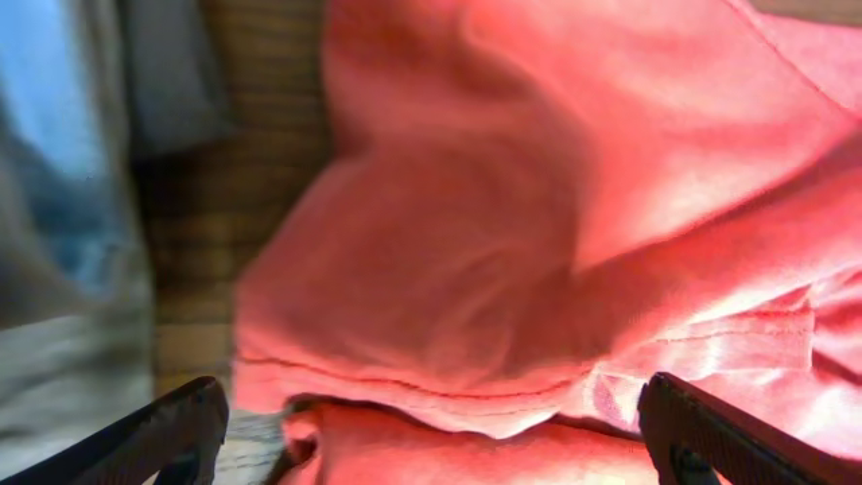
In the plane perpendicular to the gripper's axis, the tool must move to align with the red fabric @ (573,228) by 44 millimetres right and 16 millimetres up.
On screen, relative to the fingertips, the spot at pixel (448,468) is lower.
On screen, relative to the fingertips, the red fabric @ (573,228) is higher.
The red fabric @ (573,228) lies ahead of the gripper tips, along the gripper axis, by 56 millimetres.
